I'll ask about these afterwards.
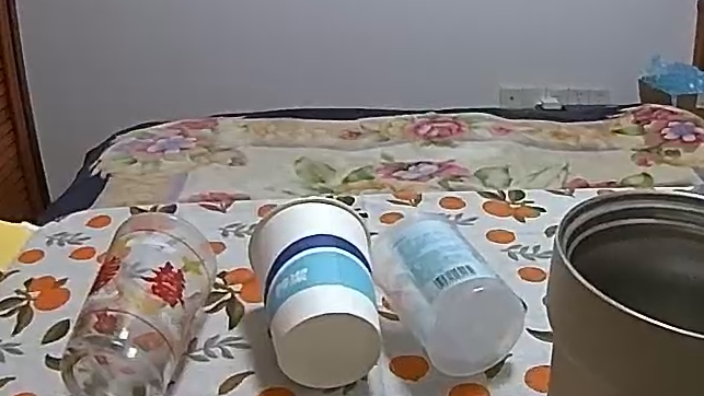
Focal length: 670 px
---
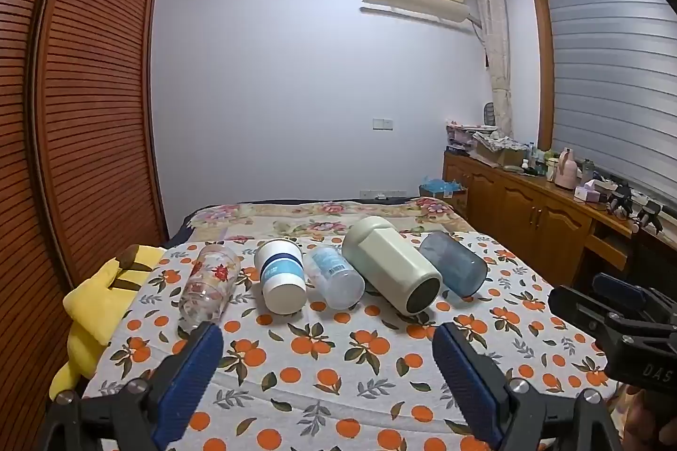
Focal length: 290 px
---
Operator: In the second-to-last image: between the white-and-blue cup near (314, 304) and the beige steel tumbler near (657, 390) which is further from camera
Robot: The white-and-blue cup.
